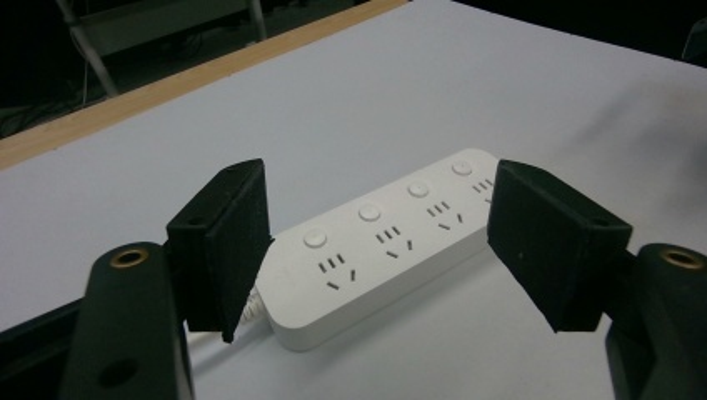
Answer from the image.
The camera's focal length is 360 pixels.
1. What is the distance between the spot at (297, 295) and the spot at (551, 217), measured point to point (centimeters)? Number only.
15.9
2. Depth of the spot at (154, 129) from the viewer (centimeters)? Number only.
38.7
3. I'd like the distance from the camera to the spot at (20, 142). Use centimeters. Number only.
39.5
